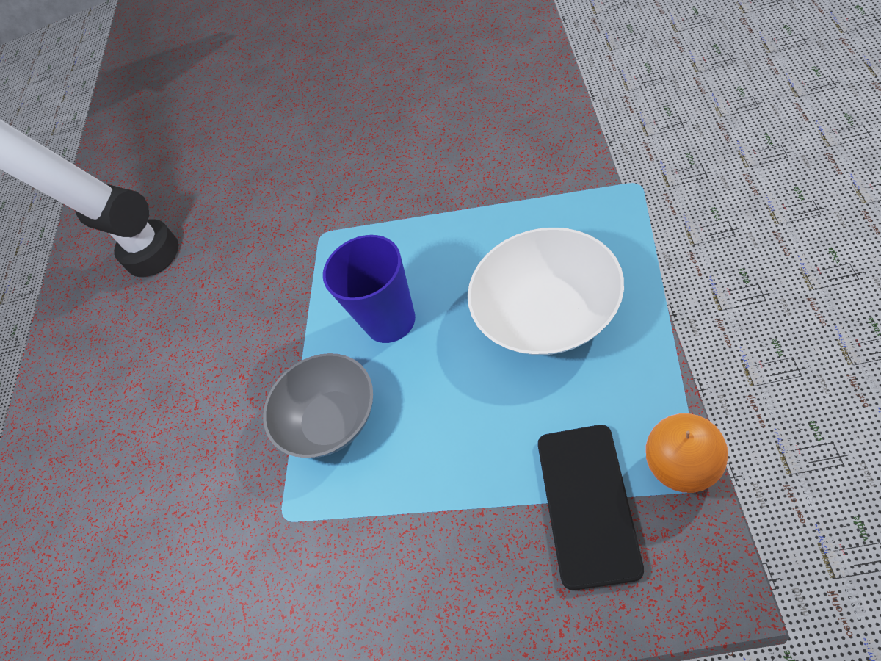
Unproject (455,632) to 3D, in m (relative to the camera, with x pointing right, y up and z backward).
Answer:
(0.013, -0.253, -0.602)

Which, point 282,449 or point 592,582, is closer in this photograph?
point 592,582

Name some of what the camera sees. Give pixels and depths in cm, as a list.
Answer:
- bowl (318, 405): 75.4 cm

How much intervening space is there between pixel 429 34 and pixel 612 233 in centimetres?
48.7

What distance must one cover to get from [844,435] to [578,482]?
115.6cm

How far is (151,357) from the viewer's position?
2.801ft

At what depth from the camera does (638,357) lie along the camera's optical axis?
70.1 cm

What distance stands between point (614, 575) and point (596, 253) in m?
0.319

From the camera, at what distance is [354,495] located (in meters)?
0.692

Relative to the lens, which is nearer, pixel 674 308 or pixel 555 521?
pixel 555 521

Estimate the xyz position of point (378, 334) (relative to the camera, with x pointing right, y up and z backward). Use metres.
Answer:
(-0.066, -0.004, -0.764)

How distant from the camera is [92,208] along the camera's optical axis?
834mm

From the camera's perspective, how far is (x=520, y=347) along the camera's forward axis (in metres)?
0.713

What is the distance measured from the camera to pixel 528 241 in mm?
768

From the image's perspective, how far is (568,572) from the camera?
0.598 meters

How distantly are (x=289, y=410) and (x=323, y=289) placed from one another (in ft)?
0.542

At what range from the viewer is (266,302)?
0.858m

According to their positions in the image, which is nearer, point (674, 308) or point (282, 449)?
point (282, 449)
